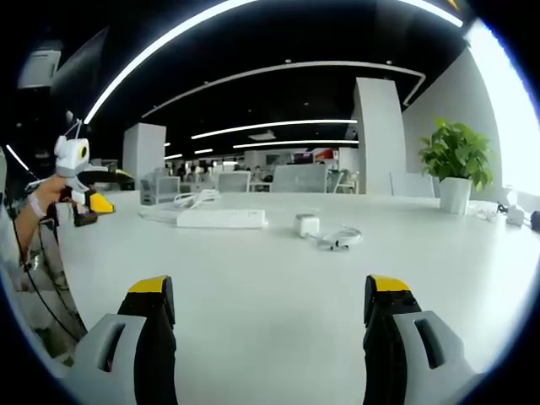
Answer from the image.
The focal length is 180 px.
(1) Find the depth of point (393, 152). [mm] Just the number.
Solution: 2723
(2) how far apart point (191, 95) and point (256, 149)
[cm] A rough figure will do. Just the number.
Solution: 245
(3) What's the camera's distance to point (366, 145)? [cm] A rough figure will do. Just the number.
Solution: 287
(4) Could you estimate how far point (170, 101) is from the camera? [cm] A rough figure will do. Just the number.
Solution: 344
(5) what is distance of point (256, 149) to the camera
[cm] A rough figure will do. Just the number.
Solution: 505
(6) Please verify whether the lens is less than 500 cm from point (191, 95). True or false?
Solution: True
